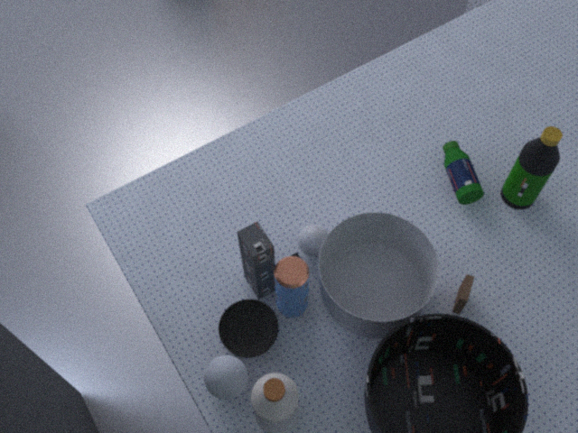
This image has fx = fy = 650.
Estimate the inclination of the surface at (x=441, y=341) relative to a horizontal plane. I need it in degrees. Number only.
83
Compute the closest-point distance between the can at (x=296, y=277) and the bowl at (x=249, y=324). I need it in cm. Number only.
1.2
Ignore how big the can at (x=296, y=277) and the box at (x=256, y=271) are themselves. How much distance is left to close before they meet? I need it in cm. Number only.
1.0
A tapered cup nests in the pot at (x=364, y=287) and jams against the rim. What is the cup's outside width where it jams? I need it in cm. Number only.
18.6
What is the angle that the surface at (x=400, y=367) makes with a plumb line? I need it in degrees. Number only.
90
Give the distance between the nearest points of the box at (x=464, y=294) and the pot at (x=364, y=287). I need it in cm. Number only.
4.3
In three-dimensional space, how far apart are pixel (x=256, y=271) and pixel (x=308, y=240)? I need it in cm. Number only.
13.6
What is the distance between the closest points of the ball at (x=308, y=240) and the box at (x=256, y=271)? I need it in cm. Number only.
6.8
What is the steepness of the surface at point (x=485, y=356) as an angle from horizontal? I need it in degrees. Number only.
85
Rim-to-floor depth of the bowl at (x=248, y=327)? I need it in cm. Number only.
3.0
